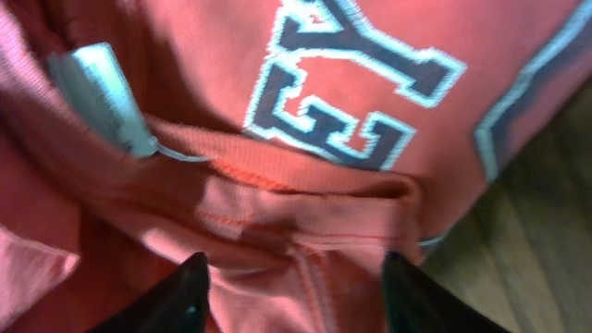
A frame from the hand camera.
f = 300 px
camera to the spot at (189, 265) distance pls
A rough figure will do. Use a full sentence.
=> The spot at (189, 265) appears at a camera distance of 80 millimetres.
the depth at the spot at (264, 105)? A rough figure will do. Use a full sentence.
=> Along the camera's viewing axis, the spot at (264, 105) is 85 millimetres out.
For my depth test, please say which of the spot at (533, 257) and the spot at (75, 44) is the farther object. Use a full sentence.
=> Of the spot at (533, 257) and the spot at (75, 44), the more remote from the camera is the spot at (533, 257).
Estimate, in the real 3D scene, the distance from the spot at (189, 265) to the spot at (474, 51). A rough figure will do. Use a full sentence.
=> The distance from the spot at (189, 265) to the spot at (474, 51) is 87 millimetres.
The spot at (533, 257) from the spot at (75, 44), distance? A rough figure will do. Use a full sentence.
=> The distance from the spot at (533, 257) to the spot at (75, 44) is 168 millimetres.
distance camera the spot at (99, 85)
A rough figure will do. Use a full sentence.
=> Measured from the camera, the spot at (99, 85) is 78 millimetres away.
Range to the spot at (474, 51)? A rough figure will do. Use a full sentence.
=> The camera sees the spot at (474, 51) at a depth of 67 millimetres.
